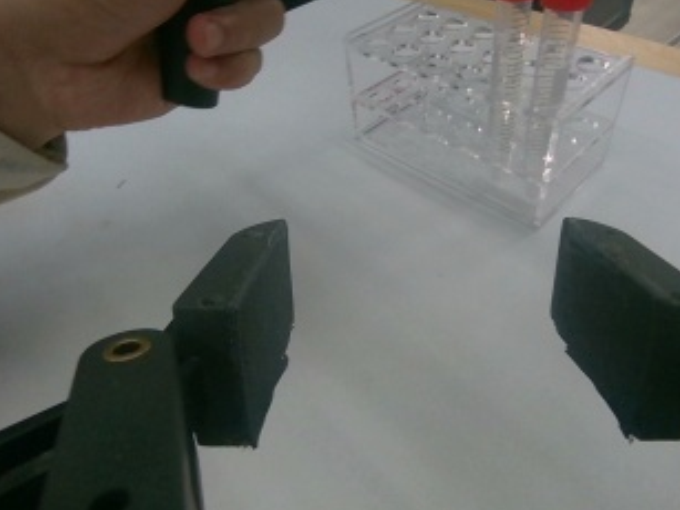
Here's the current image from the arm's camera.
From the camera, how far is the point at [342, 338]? About 239 millimetres from the camera.
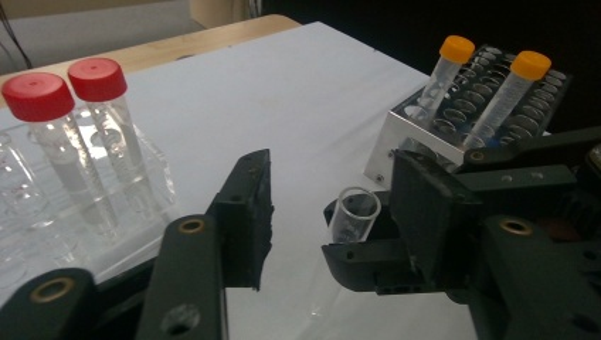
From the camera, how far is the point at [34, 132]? About 127 millimetres from the camera.
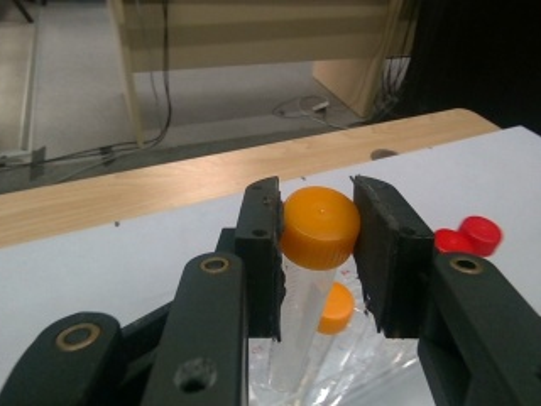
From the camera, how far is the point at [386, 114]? About 1595 millimetres from the camera.
